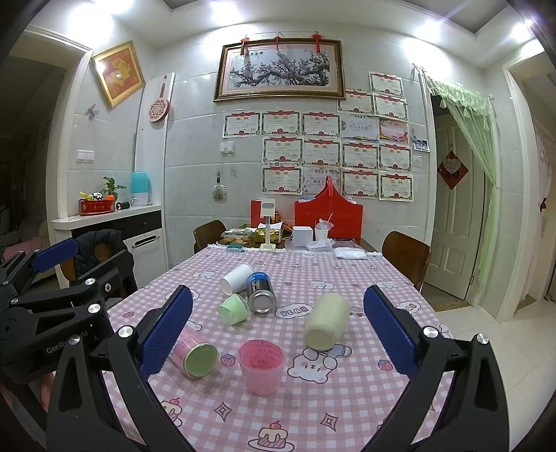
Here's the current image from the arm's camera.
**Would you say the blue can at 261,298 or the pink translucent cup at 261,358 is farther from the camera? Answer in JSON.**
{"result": "blue can"}

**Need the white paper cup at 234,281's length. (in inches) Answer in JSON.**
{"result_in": 4.0}

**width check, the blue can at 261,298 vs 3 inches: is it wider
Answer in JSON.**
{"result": false}

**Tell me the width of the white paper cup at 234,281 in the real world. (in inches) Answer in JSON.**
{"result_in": 2.3}

